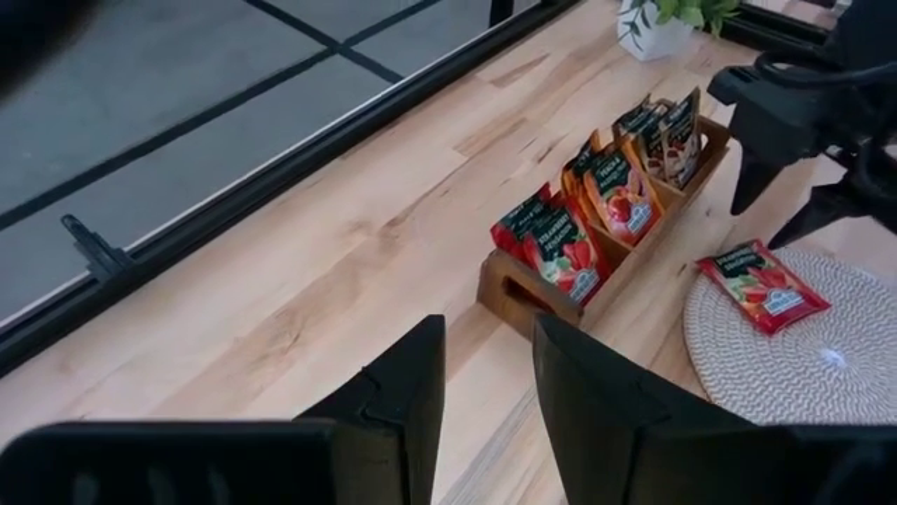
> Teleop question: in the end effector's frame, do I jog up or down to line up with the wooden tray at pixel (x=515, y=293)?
In gripper coordinates, pointing straight at the wooden tray at pixel (x=515, y=293) requires the gripper to move down.
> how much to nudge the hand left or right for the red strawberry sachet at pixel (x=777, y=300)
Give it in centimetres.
23.1 cm to the right, more or less.
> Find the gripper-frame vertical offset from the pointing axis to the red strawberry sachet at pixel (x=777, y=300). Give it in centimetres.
In the end effector's frame, the vertical correction needed to align with the red strawberry sachet at pixel (x=777, y=300) is 8.9 cm down.
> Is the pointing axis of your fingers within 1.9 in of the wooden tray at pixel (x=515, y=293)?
Nope.
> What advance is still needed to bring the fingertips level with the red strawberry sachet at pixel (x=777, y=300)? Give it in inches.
Around 8.2 in to go.
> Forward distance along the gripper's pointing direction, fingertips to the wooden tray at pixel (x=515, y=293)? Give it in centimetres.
The wooden tray at pixel (x=515, y=293) is 18.3 cm ahead.
